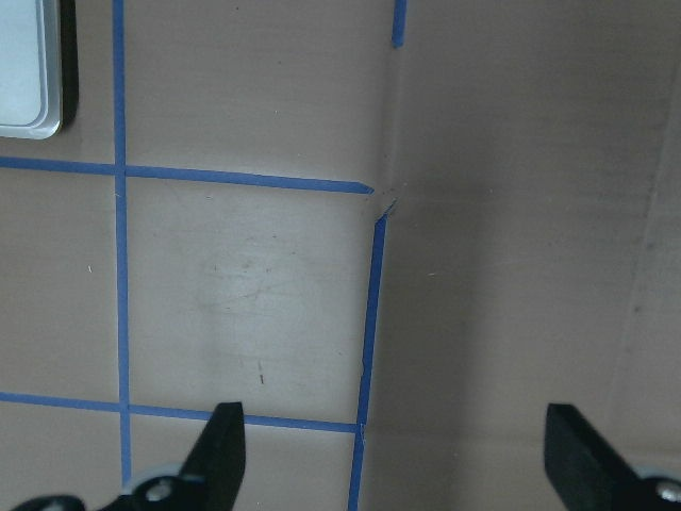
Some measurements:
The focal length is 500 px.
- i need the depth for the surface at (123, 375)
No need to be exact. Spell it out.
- Forty-nine centimetres.
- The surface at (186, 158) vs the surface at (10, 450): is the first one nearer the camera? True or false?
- True.
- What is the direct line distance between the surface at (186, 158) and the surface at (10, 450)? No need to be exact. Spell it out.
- Thirty-six centimetres.
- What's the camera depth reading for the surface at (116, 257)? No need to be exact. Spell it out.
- Forty-six centimetres.
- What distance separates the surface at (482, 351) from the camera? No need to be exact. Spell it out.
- Forty-seven centimetres.
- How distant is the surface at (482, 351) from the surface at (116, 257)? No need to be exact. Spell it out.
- Thirty-five centimetres.
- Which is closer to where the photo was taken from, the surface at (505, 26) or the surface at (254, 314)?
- The surface at (505, 26).
